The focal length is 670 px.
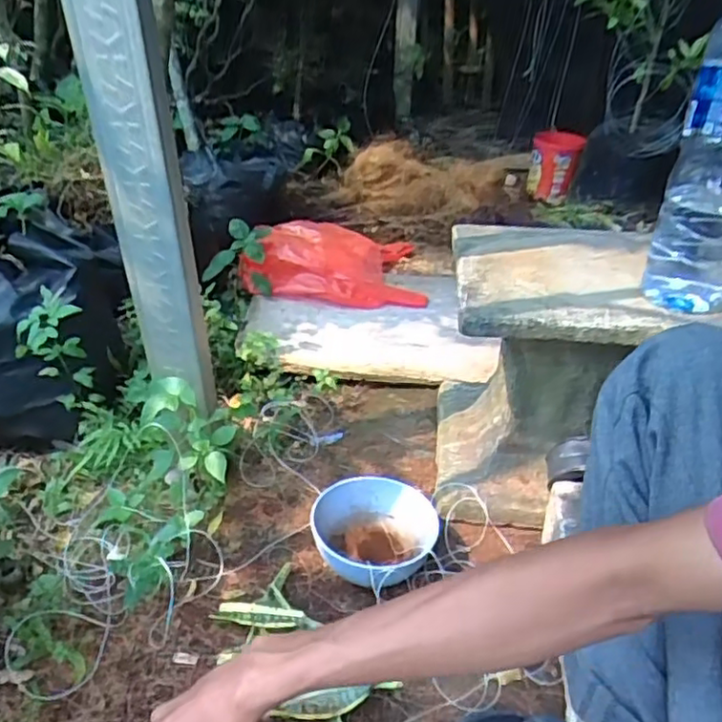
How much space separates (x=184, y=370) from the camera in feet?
2.667

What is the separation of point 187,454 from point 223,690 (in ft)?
1.418

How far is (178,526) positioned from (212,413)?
5.72 inches

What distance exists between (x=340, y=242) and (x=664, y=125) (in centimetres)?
83.9

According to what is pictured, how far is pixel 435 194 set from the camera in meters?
1.760

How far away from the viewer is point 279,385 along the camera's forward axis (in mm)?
1107

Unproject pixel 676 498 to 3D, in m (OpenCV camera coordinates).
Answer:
(0.200, 0.088, 0.426)

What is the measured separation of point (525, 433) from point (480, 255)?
23.2cm

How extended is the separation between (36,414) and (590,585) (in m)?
0.809

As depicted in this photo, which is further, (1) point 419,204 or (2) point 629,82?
(1) point 419,204

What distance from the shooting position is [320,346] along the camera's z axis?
3.896 ft

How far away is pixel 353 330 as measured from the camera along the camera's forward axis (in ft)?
4.033

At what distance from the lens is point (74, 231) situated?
132.7cm

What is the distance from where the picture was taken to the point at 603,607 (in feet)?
1.188

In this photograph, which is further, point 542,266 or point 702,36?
point 702,36

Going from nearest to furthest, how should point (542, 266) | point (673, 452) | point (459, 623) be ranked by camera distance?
1. point (459, 623)
2. point (673, 452)
3. point (542, 266)

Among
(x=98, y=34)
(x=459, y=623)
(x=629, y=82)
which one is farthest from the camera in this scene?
(x=629, y=82)

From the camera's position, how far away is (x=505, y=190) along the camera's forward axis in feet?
6.107

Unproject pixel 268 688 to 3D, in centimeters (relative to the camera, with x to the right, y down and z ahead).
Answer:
(-5.6, 19.7, 38.5)

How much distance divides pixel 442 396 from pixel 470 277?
1.003 feet

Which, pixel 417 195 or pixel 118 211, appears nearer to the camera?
pixel 118 211

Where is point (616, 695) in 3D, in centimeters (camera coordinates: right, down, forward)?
(18.5, 24.3, 47.1)

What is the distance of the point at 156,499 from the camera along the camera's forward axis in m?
0.874
